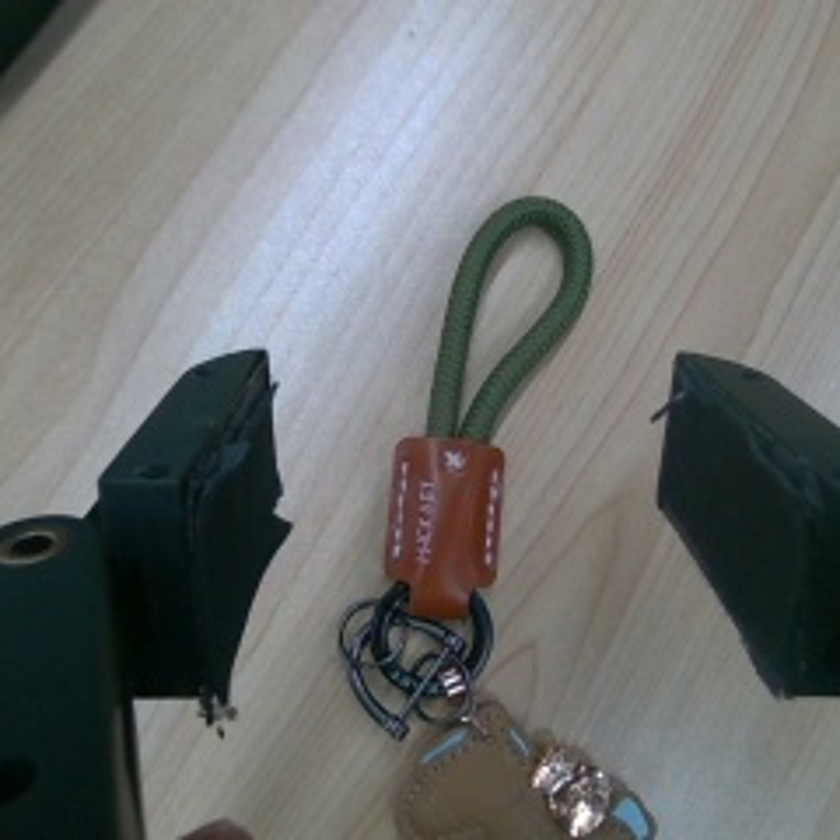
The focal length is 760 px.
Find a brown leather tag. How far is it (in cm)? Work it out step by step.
Pixel: (442, 554)
Opposite edges: (438, 618), (448, 440)
Size in pixels = sqrt((448 - 438)**2 + (618 - 440)**2) = 178 px
True size ~ 4.0 cm
Distance = focal length * true size / size in pixels = 760 * 4.0 / 178 = 17.1 cm
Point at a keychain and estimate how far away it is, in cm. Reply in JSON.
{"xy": [502, 782], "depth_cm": 16.9}
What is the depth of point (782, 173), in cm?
19.9
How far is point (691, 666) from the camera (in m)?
0.180
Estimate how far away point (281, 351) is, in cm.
18.4
